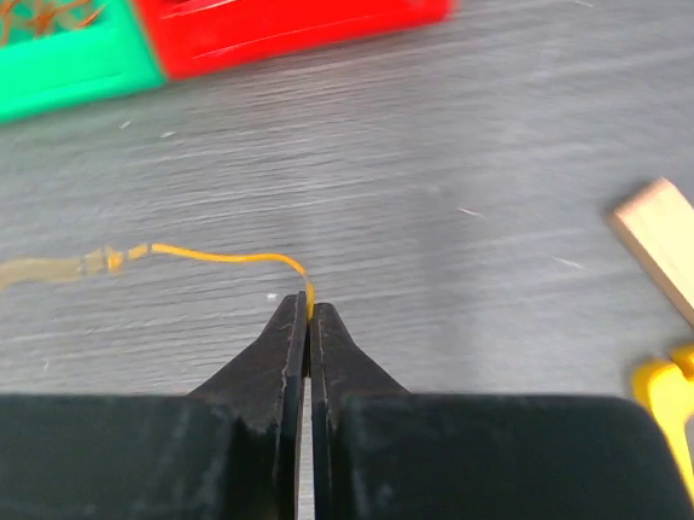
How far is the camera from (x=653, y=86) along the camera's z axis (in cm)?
23.3

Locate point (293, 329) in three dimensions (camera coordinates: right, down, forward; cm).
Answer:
(-1.2, 1.6, 11.7)

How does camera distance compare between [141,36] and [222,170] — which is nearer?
[141,36]

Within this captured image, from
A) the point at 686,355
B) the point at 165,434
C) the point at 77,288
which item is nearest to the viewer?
the point at 165,434

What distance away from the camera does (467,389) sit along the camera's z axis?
231 mm

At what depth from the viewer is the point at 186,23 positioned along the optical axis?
0.643ft

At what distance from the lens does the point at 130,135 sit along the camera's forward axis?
24.2cm

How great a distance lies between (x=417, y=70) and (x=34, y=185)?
0.190 m

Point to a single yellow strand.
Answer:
(226,255)

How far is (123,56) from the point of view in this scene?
202 mm

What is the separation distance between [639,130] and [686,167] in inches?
0.98

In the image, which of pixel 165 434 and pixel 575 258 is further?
pixel 575 258

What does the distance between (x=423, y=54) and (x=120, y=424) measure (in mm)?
235

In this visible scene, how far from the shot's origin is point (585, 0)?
0.235 m

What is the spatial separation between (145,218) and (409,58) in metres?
0.143

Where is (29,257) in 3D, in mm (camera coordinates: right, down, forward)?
(-153, -1, 242)

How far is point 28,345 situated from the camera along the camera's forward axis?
241mm

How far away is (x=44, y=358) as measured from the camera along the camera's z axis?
0.240 m
